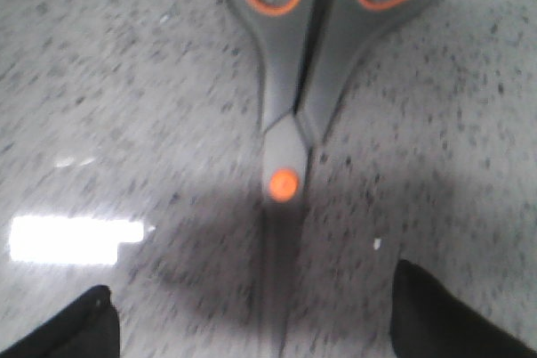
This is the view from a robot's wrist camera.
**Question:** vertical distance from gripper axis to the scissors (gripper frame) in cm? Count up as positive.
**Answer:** +6.8

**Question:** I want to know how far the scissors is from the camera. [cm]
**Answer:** 14.8

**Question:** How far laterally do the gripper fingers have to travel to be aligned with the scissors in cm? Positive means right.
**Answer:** +1.8

